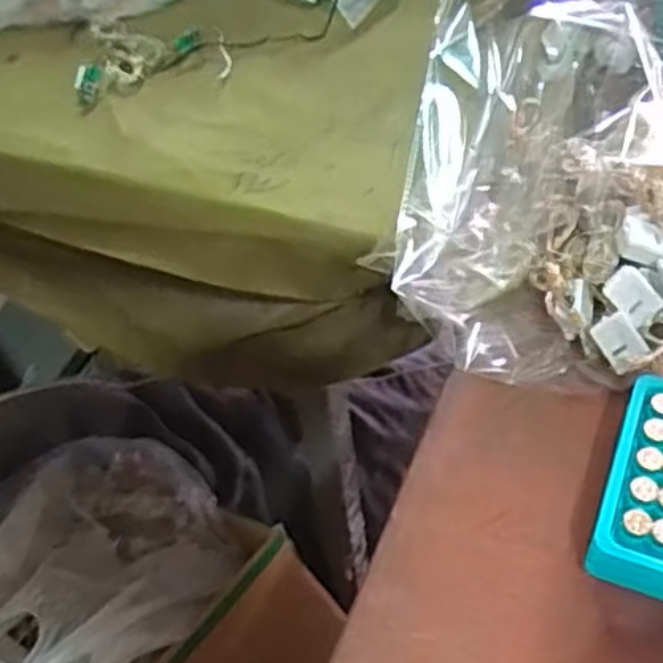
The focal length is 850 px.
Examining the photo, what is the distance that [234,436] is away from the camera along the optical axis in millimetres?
879

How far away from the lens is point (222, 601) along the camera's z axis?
0.597m

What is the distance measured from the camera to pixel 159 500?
73.3 cm

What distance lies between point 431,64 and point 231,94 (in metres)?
0.126

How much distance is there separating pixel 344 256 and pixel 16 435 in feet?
1.685

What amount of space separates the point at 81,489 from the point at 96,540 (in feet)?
0.225

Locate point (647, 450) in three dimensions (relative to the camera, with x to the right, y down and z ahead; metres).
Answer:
(0.137, 0.051, 0.361)

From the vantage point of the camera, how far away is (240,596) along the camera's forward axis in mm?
608

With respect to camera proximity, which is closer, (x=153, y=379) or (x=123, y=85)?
(x=123, y=85)

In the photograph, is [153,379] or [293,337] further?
[153,379]

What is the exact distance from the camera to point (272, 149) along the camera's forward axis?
0.499 meters

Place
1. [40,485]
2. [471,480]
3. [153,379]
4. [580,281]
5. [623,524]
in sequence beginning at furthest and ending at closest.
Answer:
[153,379] > [40,485] > [580,281] > [471,480] > [623,524]

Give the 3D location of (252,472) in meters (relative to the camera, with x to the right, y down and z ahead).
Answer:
(-0.080, 0.144, 0.869)

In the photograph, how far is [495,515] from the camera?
0.379 metres

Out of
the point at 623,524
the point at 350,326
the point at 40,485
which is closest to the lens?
the point at 623,524

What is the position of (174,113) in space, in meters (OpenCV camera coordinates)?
(-0.096, -0.134, 0.532)

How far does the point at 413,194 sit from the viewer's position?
1.437 feet

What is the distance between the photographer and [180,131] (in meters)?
0.518

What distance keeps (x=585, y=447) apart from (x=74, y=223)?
0.321 m

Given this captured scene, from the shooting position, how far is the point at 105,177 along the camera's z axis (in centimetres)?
49.7

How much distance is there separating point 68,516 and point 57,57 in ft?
1.156

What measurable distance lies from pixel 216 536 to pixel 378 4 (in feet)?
1.424
